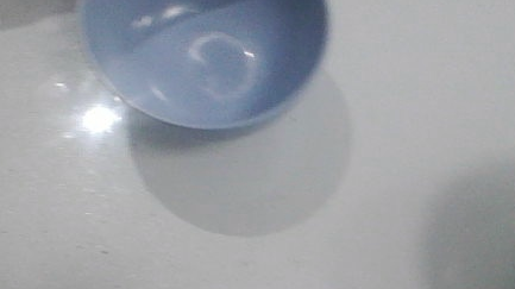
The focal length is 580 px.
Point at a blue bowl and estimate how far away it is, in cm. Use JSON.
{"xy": [206, 43], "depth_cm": 36.9}
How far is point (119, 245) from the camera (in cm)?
32.8
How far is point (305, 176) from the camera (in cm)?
34.2
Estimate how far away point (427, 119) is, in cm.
35.4
